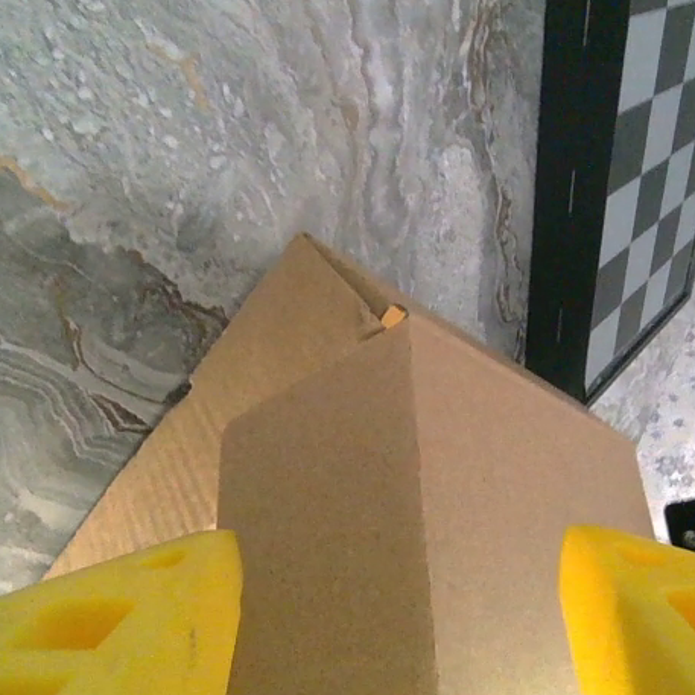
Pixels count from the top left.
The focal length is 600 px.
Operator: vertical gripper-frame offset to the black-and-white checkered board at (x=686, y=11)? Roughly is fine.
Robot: 9 cm up.
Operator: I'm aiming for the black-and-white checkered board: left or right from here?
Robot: Should be right.
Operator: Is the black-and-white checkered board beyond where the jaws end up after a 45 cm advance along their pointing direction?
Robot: No.
